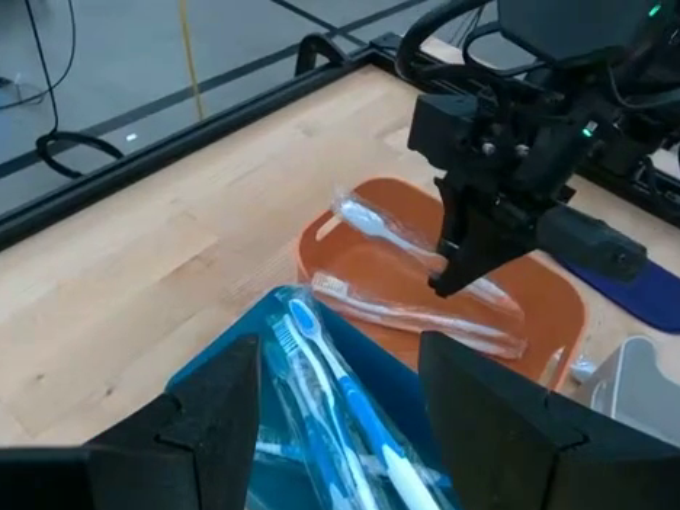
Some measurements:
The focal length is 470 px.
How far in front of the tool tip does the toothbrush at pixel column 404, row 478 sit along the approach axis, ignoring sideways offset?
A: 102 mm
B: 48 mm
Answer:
A
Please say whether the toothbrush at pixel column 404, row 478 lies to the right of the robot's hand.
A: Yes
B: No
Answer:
A
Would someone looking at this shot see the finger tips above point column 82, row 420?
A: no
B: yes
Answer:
B
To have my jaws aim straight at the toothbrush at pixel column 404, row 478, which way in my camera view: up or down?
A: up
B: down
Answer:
B
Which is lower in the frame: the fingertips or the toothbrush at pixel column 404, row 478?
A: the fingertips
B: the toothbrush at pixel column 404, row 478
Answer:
B
